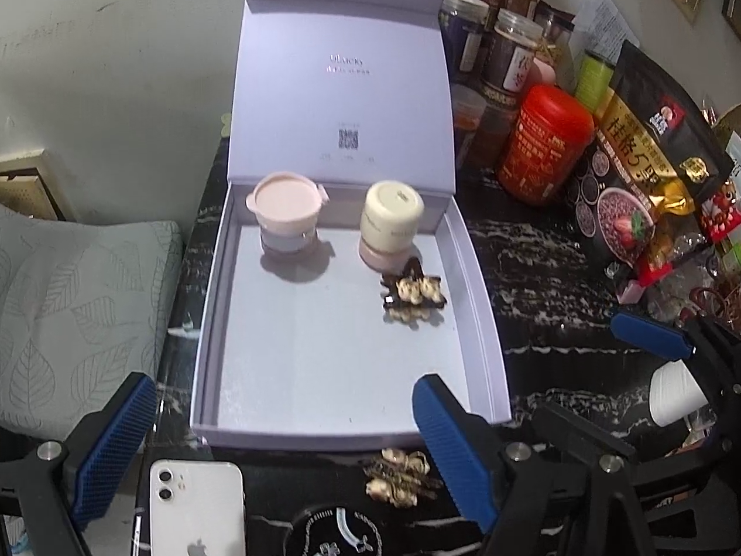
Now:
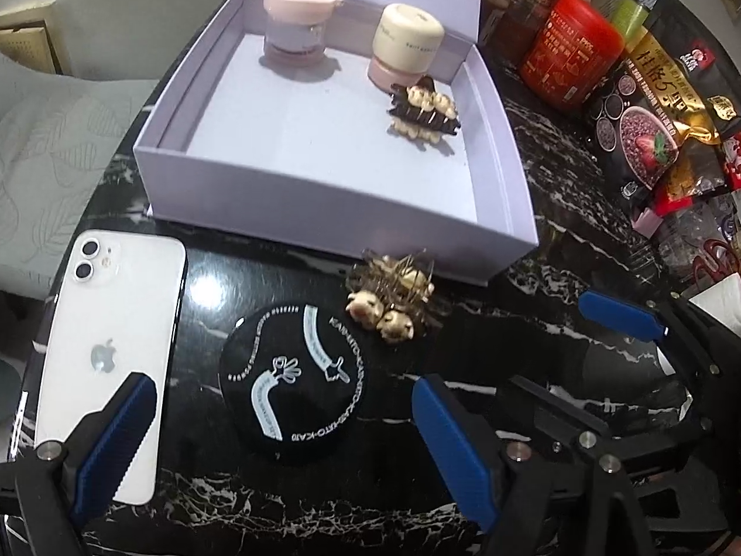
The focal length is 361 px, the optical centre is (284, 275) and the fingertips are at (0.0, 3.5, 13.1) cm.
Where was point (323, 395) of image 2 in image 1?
out of view
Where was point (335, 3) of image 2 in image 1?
[321, 205]
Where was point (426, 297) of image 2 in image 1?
[424, 476]
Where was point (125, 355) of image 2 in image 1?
[214, 549]
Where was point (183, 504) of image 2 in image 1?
out of view
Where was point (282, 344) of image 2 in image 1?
[324, 536]
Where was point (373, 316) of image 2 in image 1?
[386, 497]
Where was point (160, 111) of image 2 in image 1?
[199, 381]
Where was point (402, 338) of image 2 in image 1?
[409, 506]
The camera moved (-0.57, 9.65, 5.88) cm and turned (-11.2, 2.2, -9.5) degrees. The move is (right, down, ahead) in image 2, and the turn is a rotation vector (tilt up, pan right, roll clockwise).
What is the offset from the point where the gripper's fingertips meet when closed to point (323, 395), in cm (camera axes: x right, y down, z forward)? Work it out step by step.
Match in image 1: out of view, so can't triangulate
Estimated depth ~ 14.2 cm
Right of the camera ~ 1.6 cm
Down from the camera ~ 5.0 cm
From the fingertips = (right, down, depth) - fingertips = (1.6, 5.0, 14.2) - (0.0, 3.5, 13.1) = (1.6, 1.5, 1.1) cm
If I closed now, would that point be between the fingertips? maybe
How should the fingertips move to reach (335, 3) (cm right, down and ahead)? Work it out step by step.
Match in image 1: (321, 205)
Lens distortion: too large to triangulate
Estimated depth ~ 20.8 cm
Right of the camera ~ 3.7 cm
Down from the camera ~ -20.0 cm
From the fingertips = (right, down, depth) - fingertips = (3.7, -20.0, 20.8) - (0.0, 3.5, 13.1) = (3.7, -23.5, 7.7) cm
If I closed now, would that point be between the fingertips? no
